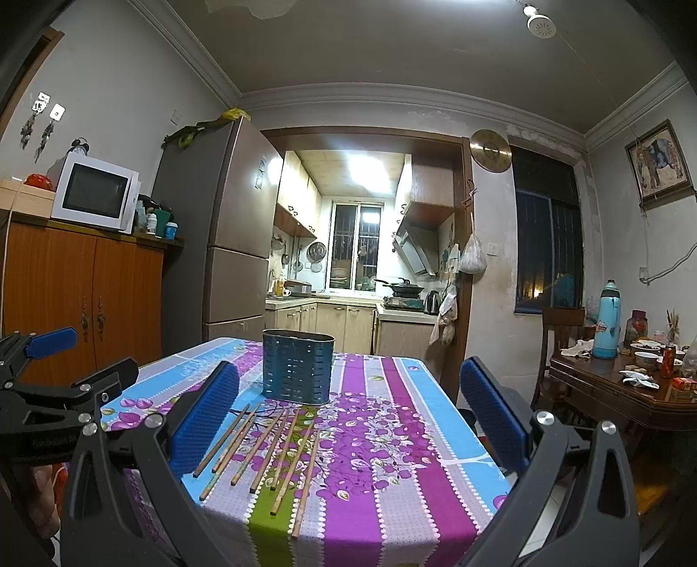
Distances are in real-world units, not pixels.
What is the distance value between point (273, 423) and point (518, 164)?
7.581ft

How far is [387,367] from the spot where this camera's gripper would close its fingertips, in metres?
0.73

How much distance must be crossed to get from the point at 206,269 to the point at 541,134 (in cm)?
266.1

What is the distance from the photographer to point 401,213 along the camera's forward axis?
8.000 feet

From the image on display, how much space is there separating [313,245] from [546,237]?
307.3cm

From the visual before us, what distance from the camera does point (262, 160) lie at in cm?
134.7

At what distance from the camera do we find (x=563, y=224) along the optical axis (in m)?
1.66

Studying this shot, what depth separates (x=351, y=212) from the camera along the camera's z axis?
4.01 meters

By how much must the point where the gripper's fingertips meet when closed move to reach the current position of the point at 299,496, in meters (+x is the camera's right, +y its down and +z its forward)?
(-0.061, 0.209, 0.112)

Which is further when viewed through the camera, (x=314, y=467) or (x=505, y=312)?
(x=505, y=312)

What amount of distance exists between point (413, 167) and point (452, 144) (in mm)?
391

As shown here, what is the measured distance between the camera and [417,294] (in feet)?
8.37

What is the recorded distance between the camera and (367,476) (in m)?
0.29

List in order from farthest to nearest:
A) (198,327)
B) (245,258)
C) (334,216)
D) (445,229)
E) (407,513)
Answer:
(334,216), (445,229), (245,258), (198,327), (407,513)

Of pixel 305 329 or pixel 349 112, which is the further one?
pixel 305 329

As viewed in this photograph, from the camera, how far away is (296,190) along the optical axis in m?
2.68

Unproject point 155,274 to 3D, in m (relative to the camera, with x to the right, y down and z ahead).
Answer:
(-0.880, -0.064, 0.979)

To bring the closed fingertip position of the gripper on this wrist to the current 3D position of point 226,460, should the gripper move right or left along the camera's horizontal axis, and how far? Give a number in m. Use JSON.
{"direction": "left", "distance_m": 0.168}

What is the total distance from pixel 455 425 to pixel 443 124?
1.98m

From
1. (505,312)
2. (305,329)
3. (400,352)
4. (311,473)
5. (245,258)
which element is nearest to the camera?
(311,473)

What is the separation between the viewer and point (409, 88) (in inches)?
63.51

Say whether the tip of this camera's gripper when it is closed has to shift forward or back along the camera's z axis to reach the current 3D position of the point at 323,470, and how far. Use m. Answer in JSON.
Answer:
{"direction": "forward", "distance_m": 0.172}

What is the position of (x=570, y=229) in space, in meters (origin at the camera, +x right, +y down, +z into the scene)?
(1.874, -0.505, 1.654)

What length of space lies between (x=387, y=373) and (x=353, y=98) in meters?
1.93

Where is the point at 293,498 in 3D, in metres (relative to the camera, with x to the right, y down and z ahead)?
(-0.066, 0.246, 0.238)

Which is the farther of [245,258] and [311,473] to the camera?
[245,258]

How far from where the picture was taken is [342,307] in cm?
345.5
